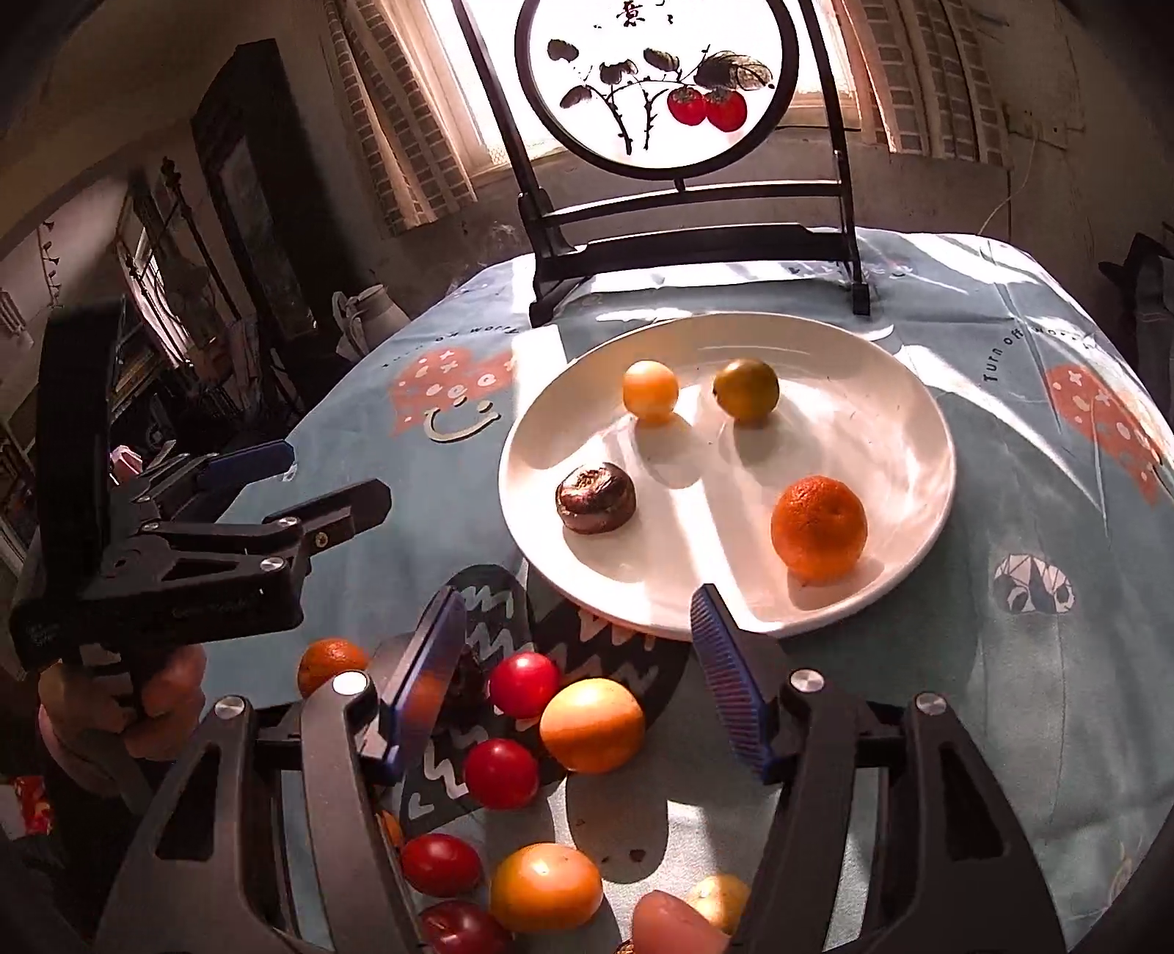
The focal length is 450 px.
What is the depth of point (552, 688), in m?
0.176
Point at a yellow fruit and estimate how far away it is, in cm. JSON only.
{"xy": [651, 390], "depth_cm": 26.9}
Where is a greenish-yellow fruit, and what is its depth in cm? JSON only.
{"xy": [747, 389], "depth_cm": 24.8}
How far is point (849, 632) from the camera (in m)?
0.160
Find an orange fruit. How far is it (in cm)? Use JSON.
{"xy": [591, 724], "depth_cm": 14.3}
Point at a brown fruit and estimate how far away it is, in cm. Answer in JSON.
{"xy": [595, 496], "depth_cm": 22.3}
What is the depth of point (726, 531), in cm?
21.4
